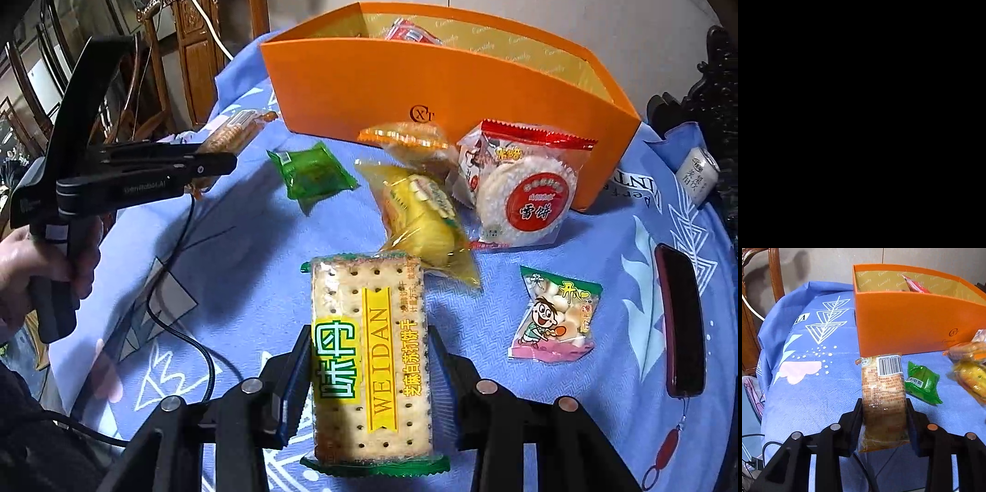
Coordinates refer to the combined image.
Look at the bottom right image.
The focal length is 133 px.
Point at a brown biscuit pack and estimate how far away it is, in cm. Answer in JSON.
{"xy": [883, 398], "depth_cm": 11.1}
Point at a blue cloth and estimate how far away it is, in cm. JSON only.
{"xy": [816, 391], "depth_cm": 18.1}
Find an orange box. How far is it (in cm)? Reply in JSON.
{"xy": [920, 322], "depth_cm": 17.3}
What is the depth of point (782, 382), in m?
0.184
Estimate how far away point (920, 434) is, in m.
0.074
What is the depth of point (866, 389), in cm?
11.5
